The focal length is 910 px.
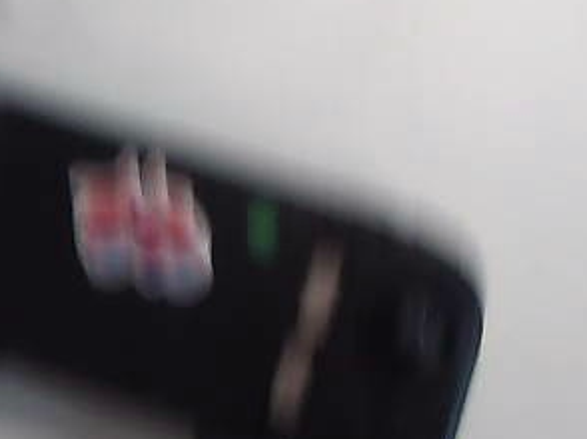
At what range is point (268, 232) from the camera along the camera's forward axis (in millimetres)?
286

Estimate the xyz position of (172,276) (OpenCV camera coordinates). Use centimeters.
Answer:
(-3.7, 1.7, 28.7)

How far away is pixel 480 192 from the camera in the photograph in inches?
12.07

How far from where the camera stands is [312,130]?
31.9 centimetres

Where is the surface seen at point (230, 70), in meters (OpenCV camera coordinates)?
(-0.023, -0.054, 0.326)

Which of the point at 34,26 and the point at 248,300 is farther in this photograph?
the point at 34,26

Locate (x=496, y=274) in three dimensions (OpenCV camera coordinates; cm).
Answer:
(6.8, 1.8, 30.2)

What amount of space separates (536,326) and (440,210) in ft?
0.162

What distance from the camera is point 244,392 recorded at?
0.276 m

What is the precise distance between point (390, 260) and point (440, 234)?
42 mm

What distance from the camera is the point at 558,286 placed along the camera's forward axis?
29.9 centimetres

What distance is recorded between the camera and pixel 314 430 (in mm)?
260

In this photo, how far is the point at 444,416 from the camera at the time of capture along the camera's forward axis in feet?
0.842

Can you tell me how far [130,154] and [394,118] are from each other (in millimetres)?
91

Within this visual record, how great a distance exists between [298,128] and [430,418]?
11.4cm

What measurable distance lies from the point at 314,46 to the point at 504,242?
0.316 ft

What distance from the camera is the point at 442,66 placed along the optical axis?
0.314 metres

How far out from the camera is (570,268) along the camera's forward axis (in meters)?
0.299

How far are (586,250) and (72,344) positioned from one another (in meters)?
0.167
